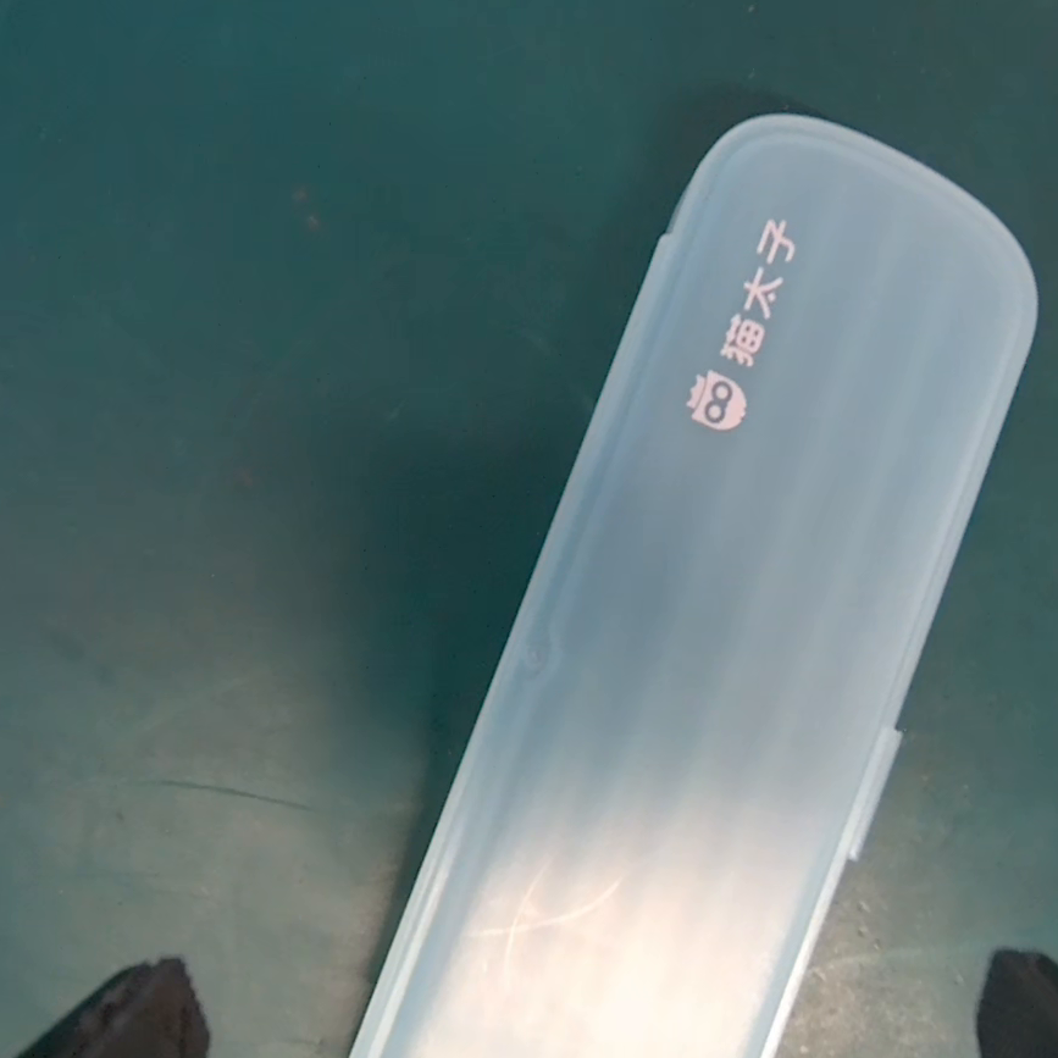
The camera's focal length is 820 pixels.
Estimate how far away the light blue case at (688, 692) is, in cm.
17.1
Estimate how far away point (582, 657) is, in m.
0.162
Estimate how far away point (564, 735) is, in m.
0.162
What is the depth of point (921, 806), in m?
0.173
